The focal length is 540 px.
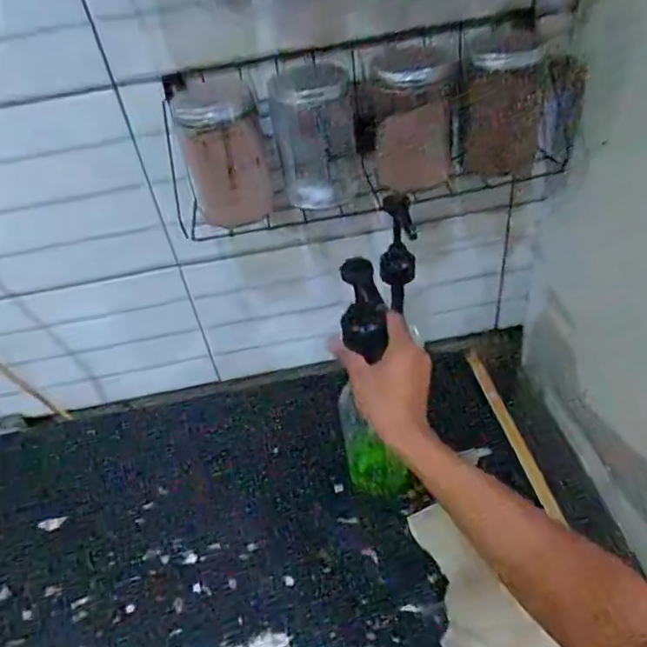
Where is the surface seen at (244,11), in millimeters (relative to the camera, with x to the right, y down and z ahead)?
(-87, -345, 597)

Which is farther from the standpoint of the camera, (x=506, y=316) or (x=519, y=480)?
(x=506, y=316)

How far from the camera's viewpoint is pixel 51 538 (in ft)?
2.402

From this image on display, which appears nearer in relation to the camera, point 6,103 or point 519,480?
point 6,103

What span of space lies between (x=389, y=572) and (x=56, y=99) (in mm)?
688

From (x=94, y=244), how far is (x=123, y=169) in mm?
135

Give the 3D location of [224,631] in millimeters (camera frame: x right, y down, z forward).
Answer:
(-115, 359, 628)

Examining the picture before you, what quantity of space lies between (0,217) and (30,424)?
0.392 metres

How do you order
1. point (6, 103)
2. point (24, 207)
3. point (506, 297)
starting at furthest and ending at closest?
point (506, 297)
point (24, 207)
point (6, 103)

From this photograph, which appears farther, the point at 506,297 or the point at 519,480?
the point at 506,297

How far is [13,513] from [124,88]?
0.594 metres

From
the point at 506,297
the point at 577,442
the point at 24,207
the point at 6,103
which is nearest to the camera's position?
the point at 6,103

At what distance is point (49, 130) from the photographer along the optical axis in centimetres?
66.1

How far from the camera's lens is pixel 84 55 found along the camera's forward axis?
0.609 m

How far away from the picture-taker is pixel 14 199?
0.717 meters

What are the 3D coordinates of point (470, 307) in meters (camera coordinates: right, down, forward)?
(0.260, -0.028, 0.952)

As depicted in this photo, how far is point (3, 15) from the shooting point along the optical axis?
0.572 m

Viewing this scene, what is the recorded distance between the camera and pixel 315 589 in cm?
65.5

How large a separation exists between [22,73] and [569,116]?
2.156 ft

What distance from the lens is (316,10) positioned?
597 mm

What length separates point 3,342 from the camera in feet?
2.725

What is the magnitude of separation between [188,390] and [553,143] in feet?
2.272

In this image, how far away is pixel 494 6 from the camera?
0.600 m
